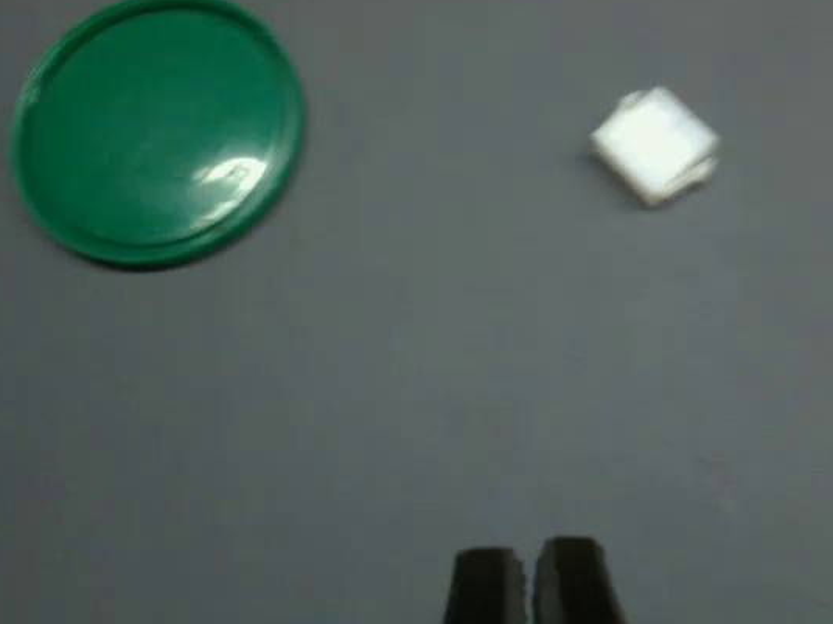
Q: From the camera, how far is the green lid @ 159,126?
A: I'd say 28.8 centimetres.
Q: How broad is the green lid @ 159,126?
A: Looks like 8.8 centimetres.
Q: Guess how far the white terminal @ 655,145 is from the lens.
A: It's about 26.2 centimetres away.
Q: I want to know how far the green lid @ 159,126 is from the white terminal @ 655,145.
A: roughly 14.9 centimetres
